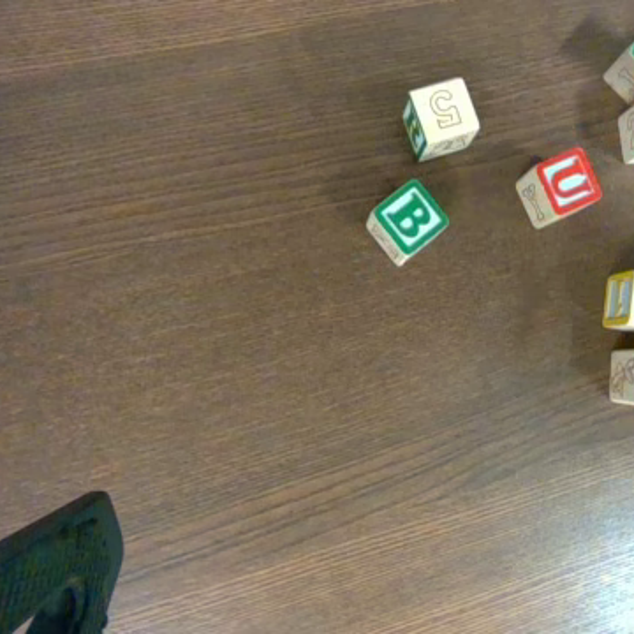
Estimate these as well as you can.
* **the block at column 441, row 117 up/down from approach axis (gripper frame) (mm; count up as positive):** 35
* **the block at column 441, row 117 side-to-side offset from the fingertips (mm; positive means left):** -19
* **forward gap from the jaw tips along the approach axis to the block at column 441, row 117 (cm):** 24.2
